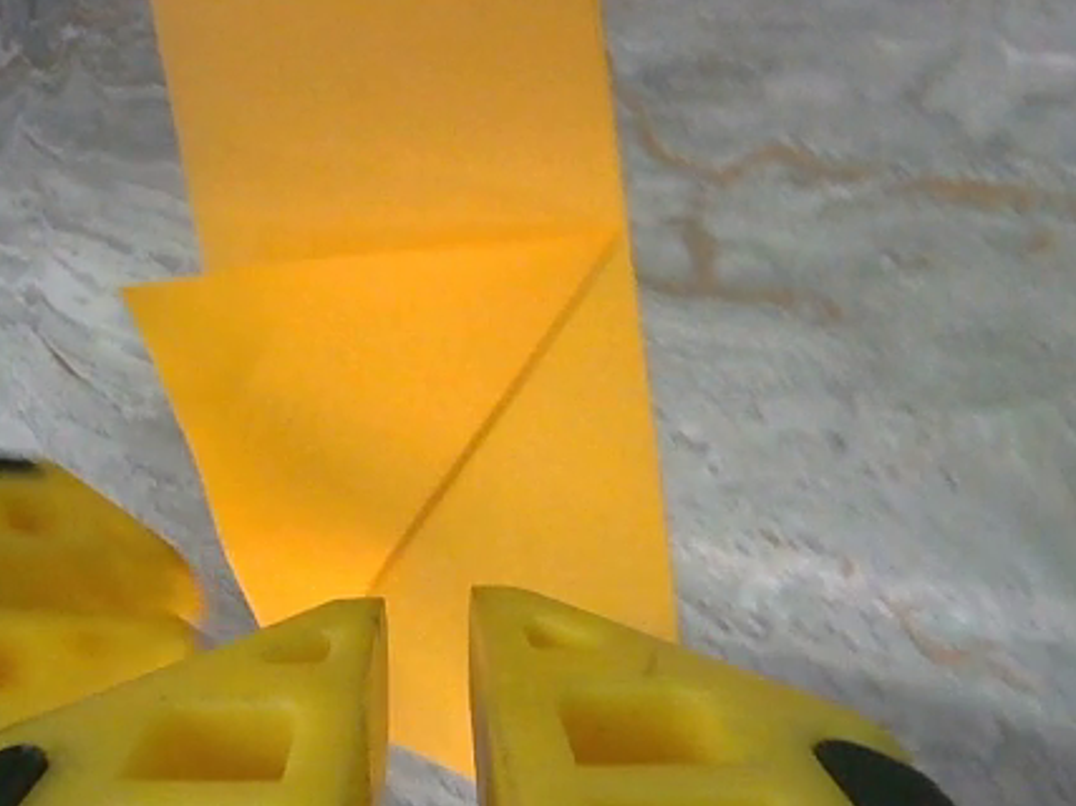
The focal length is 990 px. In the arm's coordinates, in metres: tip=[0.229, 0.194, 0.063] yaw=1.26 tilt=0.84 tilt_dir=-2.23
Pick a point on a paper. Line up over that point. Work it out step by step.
Paper: at (401, 361)
Spot straight below the gripper: (706, 489)
Gap right in the image ≈ -0.057 m
Gap up in the image ≈ 0.007 m
Image right, in the arm's axes = (cos(yaw), sin(yaw)) = (cos(1.26), sin(1.26)) = (0.306, 0.952)
Image up, in the arm's axes = (-sin(yaw), cos(yaw)) = (-0.952, 0.306)
Move = gap right × image right + gap up × image up = -0.057 × (0.306, 0.952) + 0.007 × (-0.952, 0.306) = (-0.024, -0.052) m
New position = tip + move = (0.229, 0.194) + (-0.024, -0.052) = (0.205, 0.142) m
Length of the move = √((-0.024)² + (-0.052)²) = 0.057 m
Lined up before moving (within 0.02 m)? 0.057 ≥ 0.02, so no
